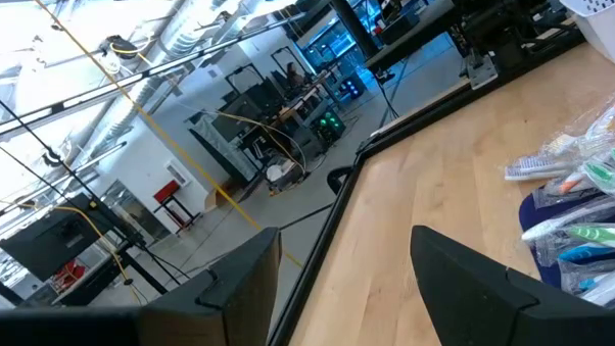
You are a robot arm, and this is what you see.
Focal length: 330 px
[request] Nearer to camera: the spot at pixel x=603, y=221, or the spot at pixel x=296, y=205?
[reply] The spot at pixel x=603, y=221.
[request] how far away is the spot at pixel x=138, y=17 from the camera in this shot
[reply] 4.18 metres.
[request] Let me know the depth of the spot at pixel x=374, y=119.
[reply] 4.72 metres.
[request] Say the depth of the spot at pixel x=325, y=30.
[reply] 5.20 metres.
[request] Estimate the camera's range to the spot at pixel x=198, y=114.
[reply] 5.26 metres.
